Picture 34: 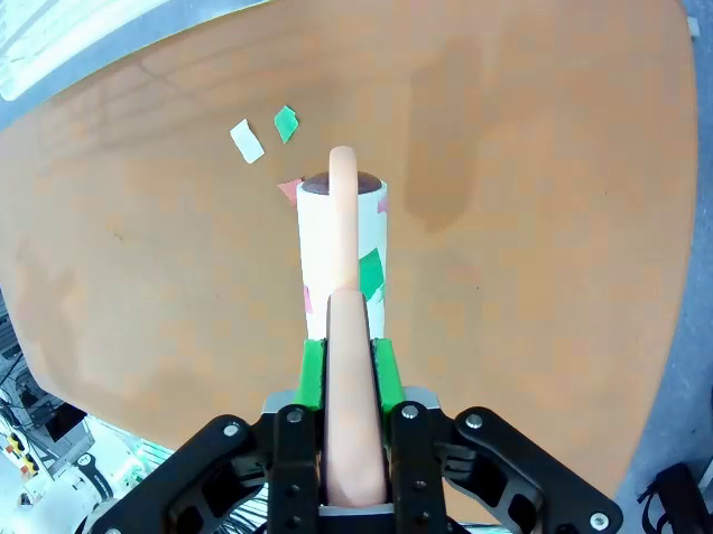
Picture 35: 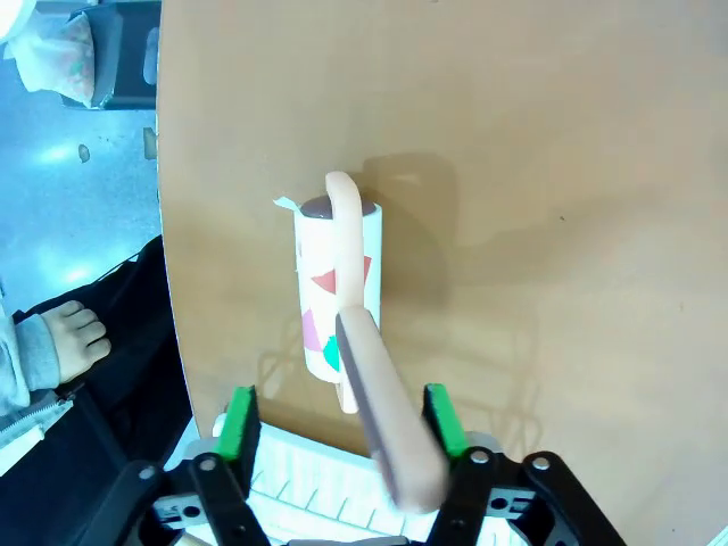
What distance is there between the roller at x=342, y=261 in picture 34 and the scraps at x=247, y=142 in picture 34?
25.0 centimetres

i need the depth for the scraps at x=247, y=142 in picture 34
36.6 centimetres

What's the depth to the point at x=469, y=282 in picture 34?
34.5 centimetres

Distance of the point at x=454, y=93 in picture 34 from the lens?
29.6 centimetres

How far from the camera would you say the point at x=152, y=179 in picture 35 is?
104.3 centimetres

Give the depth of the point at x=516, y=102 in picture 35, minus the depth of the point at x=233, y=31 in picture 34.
-14.2 centimetres

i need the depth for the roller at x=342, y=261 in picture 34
16.9 centimetres

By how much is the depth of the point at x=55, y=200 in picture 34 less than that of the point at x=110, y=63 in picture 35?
10.3 centimetres

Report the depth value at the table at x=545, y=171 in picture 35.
20.1 centimetres

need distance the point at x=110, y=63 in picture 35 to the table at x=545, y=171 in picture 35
79.2 centimetres

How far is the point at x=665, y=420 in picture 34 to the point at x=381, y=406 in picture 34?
173.5 centimetres

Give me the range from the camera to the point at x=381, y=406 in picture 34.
12.1 centimetres

